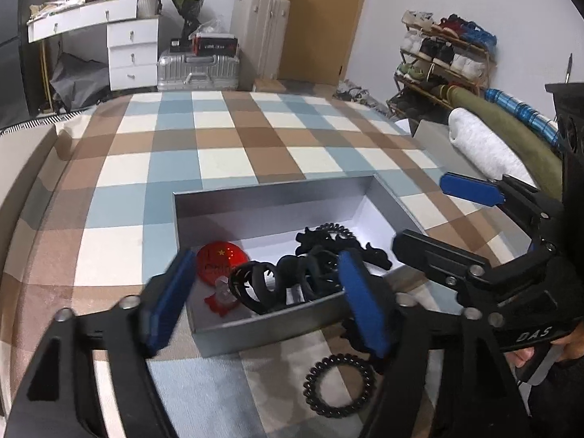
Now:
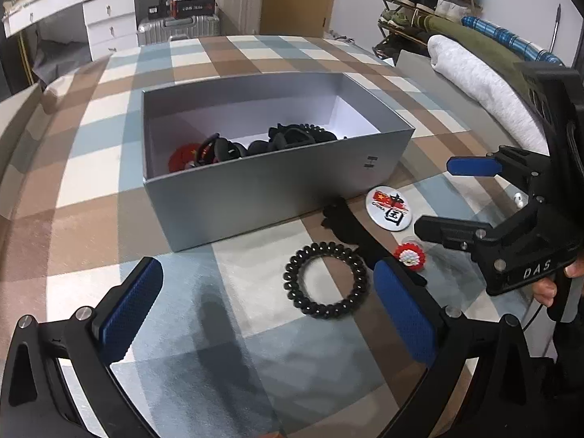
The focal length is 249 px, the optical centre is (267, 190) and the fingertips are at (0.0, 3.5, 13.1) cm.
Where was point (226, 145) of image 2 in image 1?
[261, 268]
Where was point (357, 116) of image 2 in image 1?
[382, 220]
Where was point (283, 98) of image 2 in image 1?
[312, 201]
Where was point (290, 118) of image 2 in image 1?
[317, 219]
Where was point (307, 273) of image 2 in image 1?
[323, 380]
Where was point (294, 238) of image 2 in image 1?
[314, 348]
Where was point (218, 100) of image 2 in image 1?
[249, 204]
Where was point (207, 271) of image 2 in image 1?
[234, 378]
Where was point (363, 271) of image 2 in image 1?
[371, 378]
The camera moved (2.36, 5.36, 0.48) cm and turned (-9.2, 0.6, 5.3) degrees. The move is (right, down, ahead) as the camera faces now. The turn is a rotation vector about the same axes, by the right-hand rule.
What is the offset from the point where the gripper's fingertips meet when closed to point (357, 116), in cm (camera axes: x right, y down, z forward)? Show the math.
Match in image 1: (382, 220)
Lens distortion: too large to triangulate
Estimated depth ≈ 21.3 cm
Right of the camera ≈ 8.4 cm
Down from the camera ≈ -6.8 cm
From the fingertips = (right, down, depth) − fingertips = (8.4, -6.8, 21.3) − (0.0, 3.5, 13.1) = (8.4, -10.3, 8.2) cm
If I closed now, would that point be between the fingertips? no
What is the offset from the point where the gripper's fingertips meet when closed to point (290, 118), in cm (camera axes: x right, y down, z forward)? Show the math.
Match in image 1: (317, 219)
Lens distortion: small
With the camera's turn undone = (317, 219) rotated by (9.2, -0.6, -5.3) degrees = (315, 174)
Shift in y = 174 − 118 = 56 px
Pixels from centre = 174 − 190 = -16 px
Depth = (focal length × move down − pixels from centre × move ahead) ÷ shift = (249 × 5.36 − (-16) × 0.48) ÷ 56 = (1334.64 − (-7.68)) ÷ 56 = 1342.32 ÷ 56 = 24.0 cm
Right of the camera ≈ 2.3 cm
Down from the camera ≈ -7.1 cm
From the fingertips = (right, down, depth) − fingertips = (2.3, -7.1, 24.0) − (0.0, 3.5, 13.1) = (2.3, -10.6, 10.9) cm
If I closed now, would that point be between the fingertips? no
